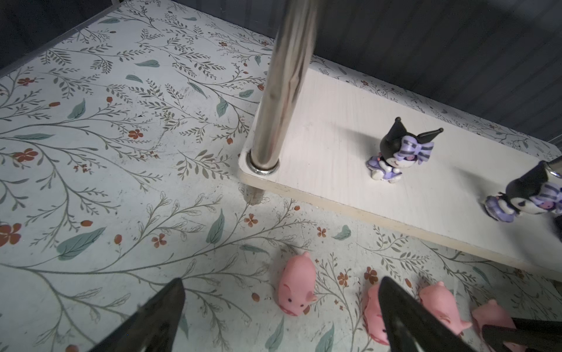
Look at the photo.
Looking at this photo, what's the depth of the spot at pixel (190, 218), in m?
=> It's 0.200 m away.
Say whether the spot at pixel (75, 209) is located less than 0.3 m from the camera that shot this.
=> Yes
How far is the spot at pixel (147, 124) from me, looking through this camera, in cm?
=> Around 24.3 cm.
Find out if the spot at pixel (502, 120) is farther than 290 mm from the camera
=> Yes
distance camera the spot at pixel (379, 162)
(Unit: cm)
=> The camera is 19.8 cm from the spot at pixel (379, 162).
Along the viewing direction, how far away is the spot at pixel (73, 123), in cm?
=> Estimated at 21.9 cm.
